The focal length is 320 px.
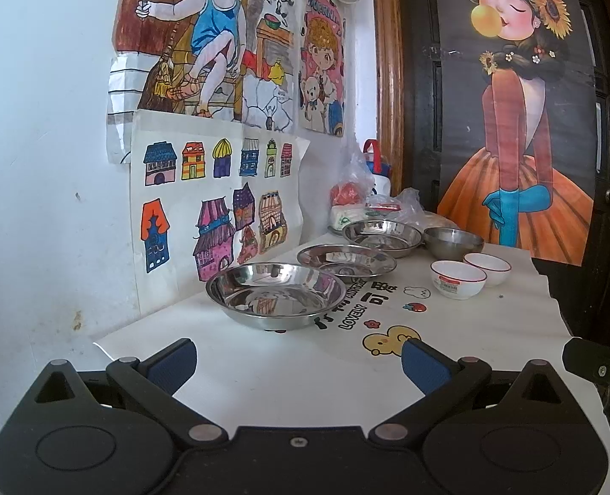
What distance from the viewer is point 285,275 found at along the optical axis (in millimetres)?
430

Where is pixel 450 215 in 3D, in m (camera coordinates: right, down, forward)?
(0.506, -0.116, 1.027)

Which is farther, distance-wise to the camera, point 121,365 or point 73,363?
point 73,363

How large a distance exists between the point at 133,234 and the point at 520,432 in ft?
1.17

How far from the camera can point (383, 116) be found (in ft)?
2.72

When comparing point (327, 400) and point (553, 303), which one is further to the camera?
point (553, 303)

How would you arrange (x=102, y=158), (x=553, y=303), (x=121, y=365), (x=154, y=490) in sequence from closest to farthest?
1. (x=154, y=490)
2. (x=121, y=365)
3. (x=102, y=158)
4. (x=553, y=303)

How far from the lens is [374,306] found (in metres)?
0.40

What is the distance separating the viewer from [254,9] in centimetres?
40.3

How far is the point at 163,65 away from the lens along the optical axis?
29.6cm

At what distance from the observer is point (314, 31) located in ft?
1.93

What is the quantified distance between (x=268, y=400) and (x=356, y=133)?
810 mm

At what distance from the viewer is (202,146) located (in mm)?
384

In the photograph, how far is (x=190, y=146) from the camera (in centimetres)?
36.6

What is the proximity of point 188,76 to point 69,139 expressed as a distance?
17.4 cm

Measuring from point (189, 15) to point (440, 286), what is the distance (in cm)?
49.5

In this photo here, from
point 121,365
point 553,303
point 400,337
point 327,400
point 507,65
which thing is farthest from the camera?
point 507,65

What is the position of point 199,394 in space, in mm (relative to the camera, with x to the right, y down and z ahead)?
(-86, 118, 228)

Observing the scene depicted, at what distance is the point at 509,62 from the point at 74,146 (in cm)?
120.0

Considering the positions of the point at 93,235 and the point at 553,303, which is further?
the point at 553,303

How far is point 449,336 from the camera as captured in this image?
323 mm

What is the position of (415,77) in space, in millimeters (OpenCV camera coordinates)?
(386, -598, 949)

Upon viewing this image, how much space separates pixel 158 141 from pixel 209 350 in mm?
236
